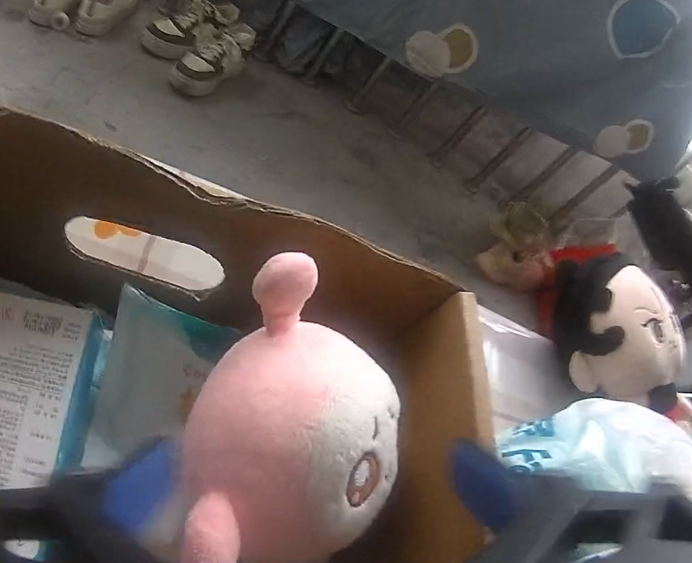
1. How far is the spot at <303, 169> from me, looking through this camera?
1172 millimetres
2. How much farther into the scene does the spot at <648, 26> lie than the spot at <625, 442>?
915 millimetres
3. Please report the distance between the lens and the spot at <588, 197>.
1562 millimetres
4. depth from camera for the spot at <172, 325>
222 millimetres
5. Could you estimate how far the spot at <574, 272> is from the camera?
429 millimetres
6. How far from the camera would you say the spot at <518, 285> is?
1361 millimetres
